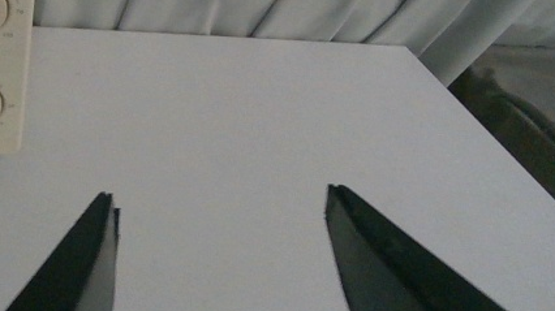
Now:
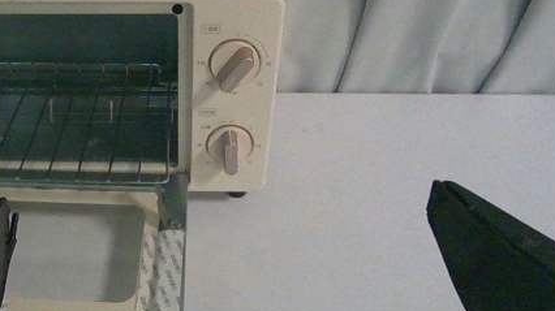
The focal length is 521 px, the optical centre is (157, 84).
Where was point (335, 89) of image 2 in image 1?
[115, 26]
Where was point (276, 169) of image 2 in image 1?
[42, 121]
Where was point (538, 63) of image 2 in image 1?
[303, 11]
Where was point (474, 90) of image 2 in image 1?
[248, 33]
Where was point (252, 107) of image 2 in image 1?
[0, 62]
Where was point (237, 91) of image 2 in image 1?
out of view
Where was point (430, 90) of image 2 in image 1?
[209, 32]
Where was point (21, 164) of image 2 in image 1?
out of view
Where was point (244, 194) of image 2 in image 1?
out of view
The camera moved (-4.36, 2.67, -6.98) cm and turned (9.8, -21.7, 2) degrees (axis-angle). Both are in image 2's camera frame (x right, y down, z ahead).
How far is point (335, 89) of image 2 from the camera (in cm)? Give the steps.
Same point in image 1: (115, 26)
Lens distortion: small
With the camera's turn undone = (115, 26) rotated by (-9.8, 21.7, -2) degrees = (317, 114)
Parallax in y = 114 − 89 = 25 px
Pixels from centre = 114 − 84 = 30 px
Depth = (focal length × move down − pixels from centre × move ahead) ÷ parallax = (521 × 2.67 − 30 × (-6.98)) ÷ 25 = (1391.07 − (-209.4)) ÷ 25 = 1600.47 ÷ 25 = 64.0 cm
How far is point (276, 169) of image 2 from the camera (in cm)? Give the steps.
Same point in image 1: (42, 121)
Lens distortion: small
With the camera's turn undone = (42, 121) rotated by (-9.8, 21.7, -2) degrees = (245, 213)
Parallax in y = 213 − 169 = 44 px
Pixels from centre = 213 − 84 = 129 px
Depth = (focal length × move down − pixels from centre × move ahead) ÷ parallax = (521 × 2.67 − 129 × (-6.98)) ÷ 44 = (1391.07 − (-900.42)) ÷ 44 = 2291.49 ÷ 44 = 52.1 cm
